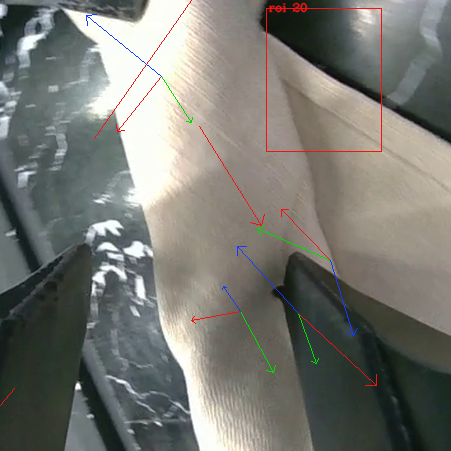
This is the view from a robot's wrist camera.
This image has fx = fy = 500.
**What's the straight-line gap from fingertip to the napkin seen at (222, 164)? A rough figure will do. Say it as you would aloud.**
Three centimetres

